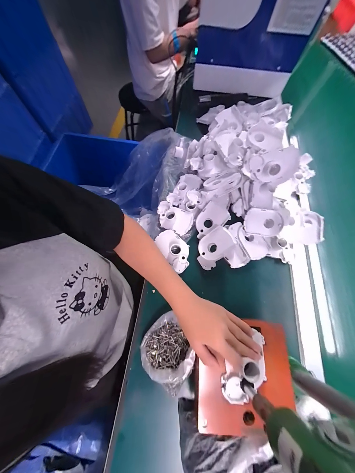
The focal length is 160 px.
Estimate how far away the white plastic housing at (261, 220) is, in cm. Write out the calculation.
Edge pixels: (243, 222), (283, 222)
Actual size ≈ 9.6 cm
Size in pixels = 283 − 243 = 40 px
Depth = focal length × actual size ÷ size in pixels = 160 × 9.6 ÷ 40 = 38.4 cm
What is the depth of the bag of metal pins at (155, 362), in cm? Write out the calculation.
Edge pixels: (152, 324), (192, 398)
Actual size ≈ 16.0 cm
Size in pixels = √((192 − 152)² + (398 − 324)²) = 84 px
Depth = focal length × actual size ÷ size in pixels = 160 × 16.0 ÷ 84 = 30.5 cm
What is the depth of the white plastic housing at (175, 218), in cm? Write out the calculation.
Edge pixels: (157, 208), (192, 225)
Actual size ≈ 10.2 cm
Size in pixels = √((192 − 157)² + (225 − 208)²) = 39 px
Depth = focal length × actual size ÷ size in pixels = 160 × 10.2 ÷ 39 = 41.8 cm
